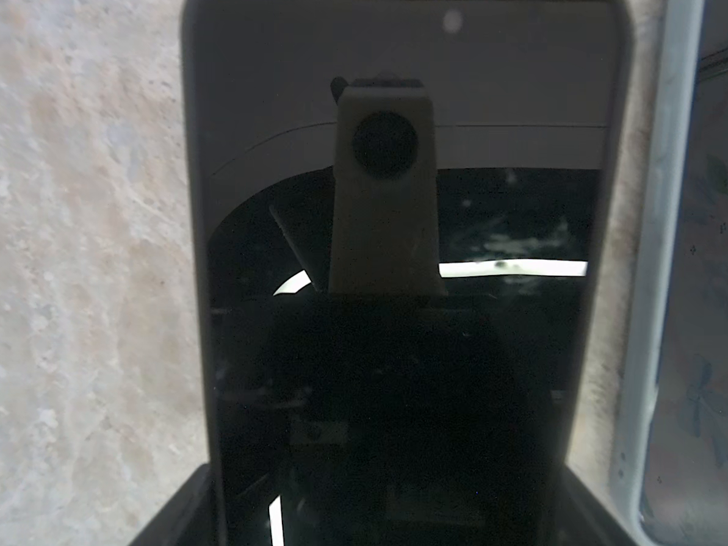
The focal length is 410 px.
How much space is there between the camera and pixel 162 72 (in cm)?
10.4

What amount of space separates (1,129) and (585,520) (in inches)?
6.18

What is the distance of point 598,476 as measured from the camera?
11.3 cm

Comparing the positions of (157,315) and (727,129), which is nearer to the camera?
(727,129)

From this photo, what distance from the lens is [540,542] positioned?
9.2 centimetres

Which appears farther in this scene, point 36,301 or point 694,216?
point 36,301

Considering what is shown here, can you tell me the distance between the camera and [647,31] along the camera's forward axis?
96mm

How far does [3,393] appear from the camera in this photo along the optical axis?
11.9cm

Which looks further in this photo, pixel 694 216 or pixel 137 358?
pixel 137 358

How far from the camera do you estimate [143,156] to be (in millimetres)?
108

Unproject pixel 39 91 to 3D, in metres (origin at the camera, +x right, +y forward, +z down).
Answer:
(-0.083, 0.107, -0.044)

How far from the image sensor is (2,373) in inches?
4.66

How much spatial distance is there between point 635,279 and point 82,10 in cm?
15.6

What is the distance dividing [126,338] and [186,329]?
0.055 feet

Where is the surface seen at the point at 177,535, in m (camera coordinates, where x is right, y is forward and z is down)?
(-0.033, 0.076, 0.043)

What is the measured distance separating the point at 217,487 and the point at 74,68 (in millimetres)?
102

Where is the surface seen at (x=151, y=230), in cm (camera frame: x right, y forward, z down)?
(-5.6, 11.0, -1.1)

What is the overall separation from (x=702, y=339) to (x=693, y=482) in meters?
0.043

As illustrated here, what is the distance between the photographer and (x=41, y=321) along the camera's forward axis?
0.379 ft

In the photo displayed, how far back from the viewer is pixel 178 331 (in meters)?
0.114

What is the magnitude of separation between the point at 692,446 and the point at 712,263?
0.049 metres
